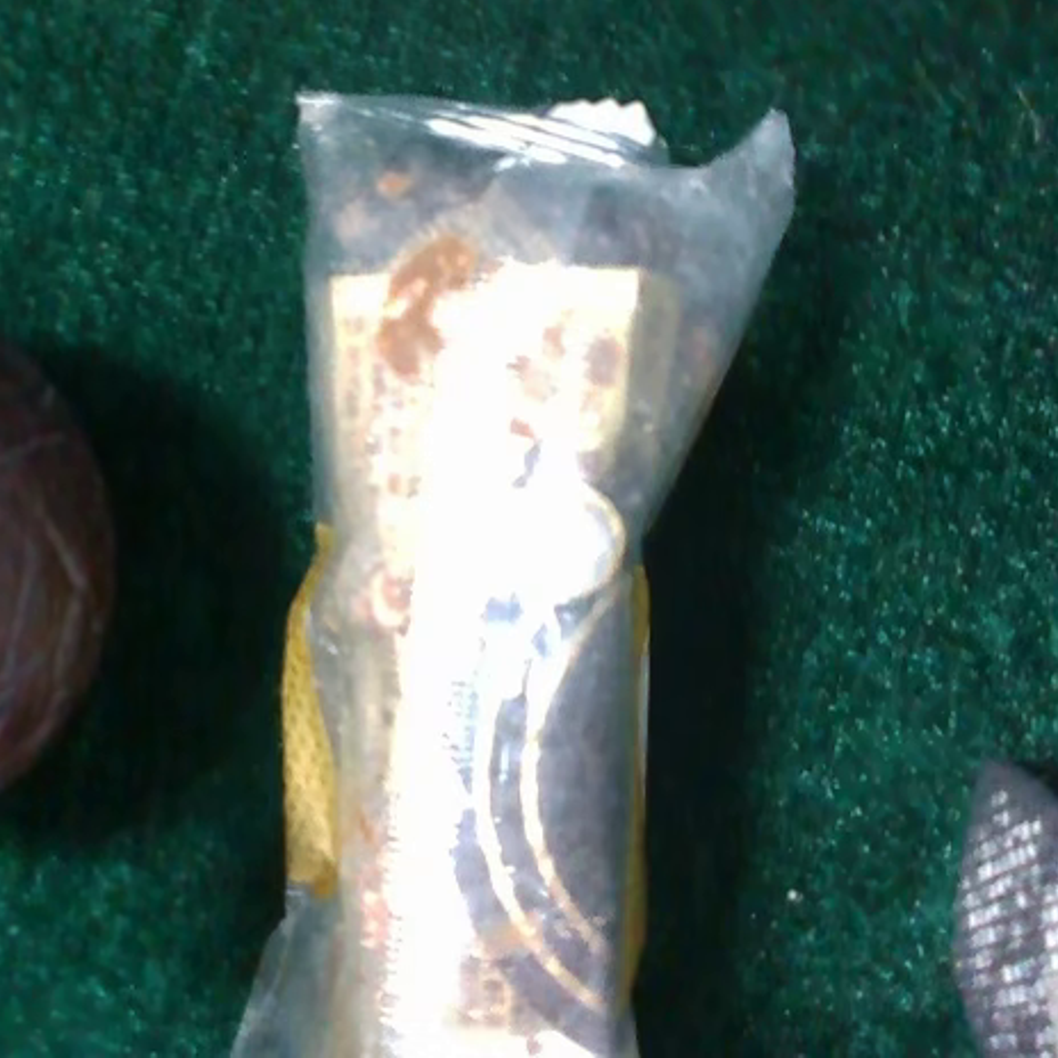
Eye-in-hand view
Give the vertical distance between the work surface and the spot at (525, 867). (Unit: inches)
1.4 inches.
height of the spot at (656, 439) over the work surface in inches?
1.3 inches.
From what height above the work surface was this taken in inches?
6.1 inches.
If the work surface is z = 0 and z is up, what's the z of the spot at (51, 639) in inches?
1.3 inches.
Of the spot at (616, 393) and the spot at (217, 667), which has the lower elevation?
The spot at (217, 667).
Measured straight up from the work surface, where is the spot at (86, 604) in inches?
1.1 inches.
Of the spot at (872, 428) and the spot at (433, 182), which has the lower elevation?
The spot at (872, 428).
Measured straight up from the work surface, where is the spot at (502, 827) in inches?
1.4 inches.
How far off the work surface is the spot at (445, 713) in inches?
1.4 inches.
